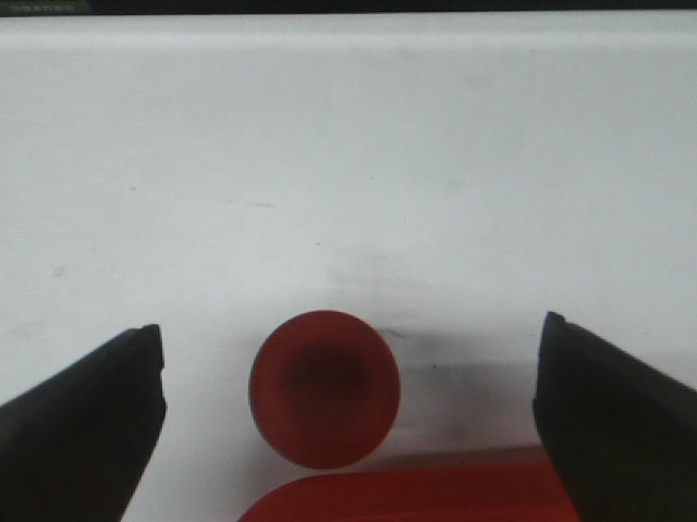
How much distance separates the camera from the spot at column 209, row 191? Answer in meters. 0.211 meters.
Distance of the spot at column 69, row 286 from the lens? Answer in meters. 0.199 meters.
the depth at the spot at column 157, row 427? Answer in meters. 0.111 meters.
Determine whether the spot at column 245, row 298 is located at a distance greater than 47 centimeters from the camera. No.
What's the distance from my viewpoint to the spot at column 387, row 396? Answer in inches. 4.9 inches.
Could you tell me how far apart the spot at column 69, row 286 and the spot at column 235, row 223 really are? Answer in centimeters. 6.4 centimeters.
